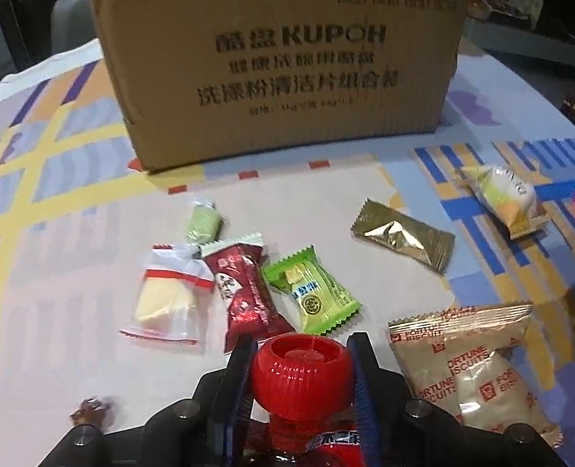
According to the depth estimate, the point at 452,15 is 0.17 m from the camera.
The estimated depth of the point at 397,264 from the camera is 0.19 m.
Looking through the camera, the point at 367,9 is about 0.17 m away.
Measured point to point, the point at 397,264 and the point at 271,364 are 0.12 m apart.
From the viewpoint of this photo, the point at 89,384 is 0.15 m away.
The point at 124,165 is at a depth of 0.26 m.
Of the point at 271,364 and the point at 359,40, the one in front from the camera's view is the point at 271,364.
